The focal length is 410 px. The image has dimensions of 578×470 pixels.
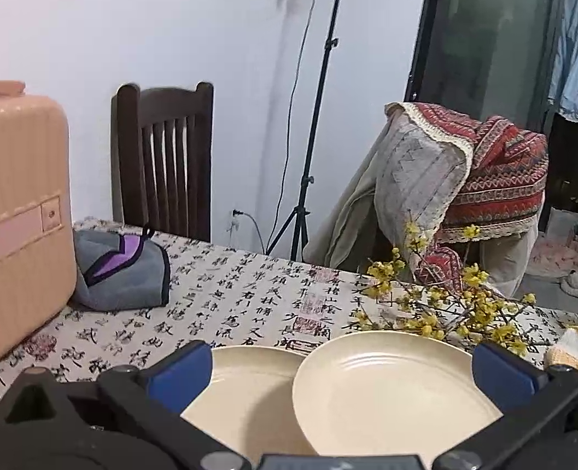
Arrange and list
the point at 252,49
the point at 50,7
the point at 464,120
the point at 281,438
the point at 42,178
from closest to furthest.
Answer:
the point at 281,438, the point at 42,178, the point at 50,7, the point at 464,120, the point at 252,49

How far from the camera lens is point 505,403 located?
0.101 meters

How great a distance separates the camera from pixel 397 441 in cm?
29.2

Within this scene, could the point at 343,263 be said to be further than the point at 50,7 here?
Yes

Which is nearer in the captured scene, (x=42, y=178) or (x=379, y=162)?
(x=42, y=178)

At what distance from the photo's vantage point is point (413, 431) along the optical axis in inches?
11.91

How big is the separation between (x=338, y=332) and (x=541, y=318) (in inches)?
13.83

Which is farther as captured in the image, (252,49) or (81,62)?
(252,49)

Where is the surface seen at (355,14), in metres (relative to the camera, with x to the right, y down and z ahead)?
(0.261, -0.963, 1.582)

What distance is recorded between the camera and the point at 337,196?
6.027 feet

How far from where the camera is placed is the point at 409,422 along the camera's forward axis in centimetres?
31.1

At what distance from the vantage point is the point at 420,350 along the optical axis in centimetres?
37.7

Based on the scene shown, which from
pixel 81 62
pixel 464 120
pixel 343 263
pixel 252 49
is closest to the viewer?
pixel 81 62

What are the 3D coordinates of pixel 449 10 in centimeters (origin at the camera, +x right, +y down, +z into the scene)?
(74.1, -110.4, 165.8)

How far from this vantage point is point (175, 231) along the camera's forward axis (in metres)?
1.020

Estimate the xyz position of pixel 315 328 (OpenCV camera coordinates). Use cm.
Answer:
(3.1, 11.2, 48.5)

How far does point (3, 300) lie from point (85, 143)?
1.377 feet

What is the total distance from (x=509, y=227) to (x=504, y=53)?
1.215m

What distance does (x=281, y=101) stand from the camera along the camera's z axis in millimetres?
1792

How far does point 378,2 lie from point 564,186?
2.522 meters

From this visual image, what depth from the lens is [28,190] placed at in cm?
33.3

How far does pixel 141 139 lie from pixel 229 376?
57.3 cm

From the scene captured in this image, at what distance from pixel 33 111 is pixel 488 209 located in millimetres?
1016
